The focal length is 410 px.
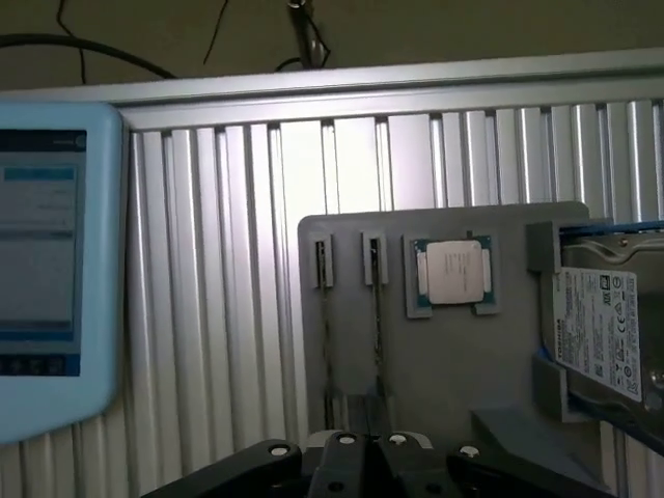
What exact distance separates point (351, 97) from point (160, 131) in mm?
145

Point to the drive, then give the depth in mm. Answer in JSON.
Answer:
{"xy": [607, 332], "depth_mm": 211}

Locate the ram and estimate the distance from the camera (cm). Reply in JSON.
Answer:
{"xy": [376, 312], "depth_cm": 28.7}

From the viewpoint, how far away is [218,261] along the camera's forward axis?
30.2 cm

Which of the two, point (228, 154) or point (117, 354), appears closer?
point (117, 354)

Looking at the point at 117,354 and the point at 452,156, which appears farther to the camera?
the point at 452,156

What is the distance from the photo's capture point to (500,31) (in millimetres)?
1160

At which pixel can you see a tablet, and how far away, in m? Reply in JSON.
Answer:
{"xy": [52, 260], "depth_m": 0.271}

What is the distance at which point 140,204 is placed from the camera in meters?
0.302

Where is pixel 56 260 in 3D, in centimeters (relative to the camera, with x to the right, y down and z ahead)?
(-18.4, 0.5, 27.0)

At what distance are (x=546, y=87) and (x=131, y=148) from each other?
31.0 cm

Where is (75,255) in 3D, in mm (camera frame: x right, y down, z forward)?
(-170, 1, 270)

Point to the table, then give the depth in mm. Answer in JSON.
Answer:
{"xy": [229, 260], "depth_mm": 303}

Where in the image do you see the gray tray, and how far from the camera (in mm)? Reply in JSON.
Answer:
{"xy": [436, 363], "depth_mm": 289}

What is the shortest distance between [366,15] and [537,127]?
106.8cm

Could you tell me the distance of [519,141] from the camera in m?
0.298

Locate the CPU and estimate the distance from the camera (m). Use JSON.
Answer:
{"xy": [453, 272], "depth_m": 0.276}

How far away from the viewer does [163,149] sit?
12.03 inches

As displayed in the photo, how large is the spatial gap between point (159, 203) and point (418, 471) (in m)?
0.272

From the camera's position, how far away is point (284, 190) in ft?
0.987

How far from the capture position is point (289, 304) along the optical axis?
0.988 ft

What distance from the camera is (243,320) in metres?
0.301

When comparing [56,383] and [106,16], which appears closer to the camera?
[56,383]
